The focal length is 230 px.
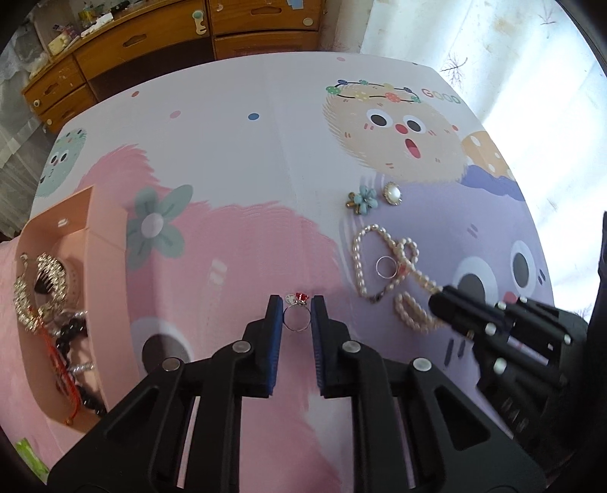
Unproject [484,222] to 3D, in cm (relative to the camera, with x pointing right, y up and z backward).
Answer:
(19.4, 1.7, -18.4)

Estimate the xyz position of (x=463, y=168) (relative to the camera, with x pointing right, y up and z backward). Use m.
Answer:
(0.187, 0.079, -0.205)

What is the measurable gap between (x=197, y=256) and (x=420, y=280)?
0.522ft

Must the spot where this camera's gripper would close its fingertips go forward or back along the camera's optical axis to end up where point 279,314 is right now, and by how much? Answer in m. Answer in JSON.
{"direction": "back", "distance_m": 0.026}

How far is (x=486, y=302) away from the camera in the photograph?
156 mm

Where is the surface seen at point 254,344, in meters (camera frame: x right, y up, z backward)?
(-0.017, -0.041, -0.082)

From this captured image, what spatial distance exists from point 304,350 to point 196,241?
108 mm

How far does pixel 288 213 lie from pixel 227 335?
0.10m

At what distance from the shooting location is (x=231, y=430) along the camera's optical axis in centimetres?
4.2

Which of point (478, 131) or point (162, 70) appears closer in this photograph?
point (478, 131)

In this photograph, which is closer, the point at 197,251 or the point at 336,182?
the point at 197,251

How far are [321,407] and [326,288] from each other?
0.09 metres

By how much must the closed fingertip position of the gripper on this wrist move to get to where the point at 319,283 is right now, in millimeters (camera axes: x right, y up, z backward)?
(15, 4, -24)

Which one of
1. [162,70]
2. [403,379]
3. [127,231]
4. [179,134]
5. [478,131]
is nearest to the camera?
[403,379]

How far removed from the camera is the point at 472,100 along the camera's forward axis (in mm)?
247

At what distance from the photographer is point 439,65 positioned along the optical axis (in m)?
0.28

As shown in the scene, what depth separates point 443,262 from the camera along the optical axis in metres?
0.17

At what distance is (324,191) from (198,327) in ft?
0.45

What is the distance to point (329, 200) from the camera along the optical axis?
17.6 cm

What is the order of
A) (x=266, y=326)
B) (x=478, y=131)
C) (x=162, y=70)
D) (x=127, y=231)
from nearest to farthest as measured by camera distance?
(x=266, y=326), (x=127, y=231), (x=478, y=131), (x=162, y=70)

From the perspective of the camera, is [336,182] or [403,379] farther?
[336,182]

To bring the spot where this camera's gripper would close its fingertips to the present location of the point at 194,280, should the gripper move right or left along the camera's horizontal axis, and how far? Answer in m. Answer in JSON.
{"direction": "left", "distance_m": 0.072}

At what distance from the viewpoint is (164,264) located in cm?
15.1

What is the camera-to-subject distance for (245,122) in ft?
0.66

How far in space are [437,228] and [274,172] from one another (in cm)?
14.7

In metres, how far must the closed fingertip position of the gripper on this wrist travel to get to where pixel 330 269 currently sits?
0.04

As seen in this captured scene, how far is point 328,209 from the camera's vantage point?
0.570 ft
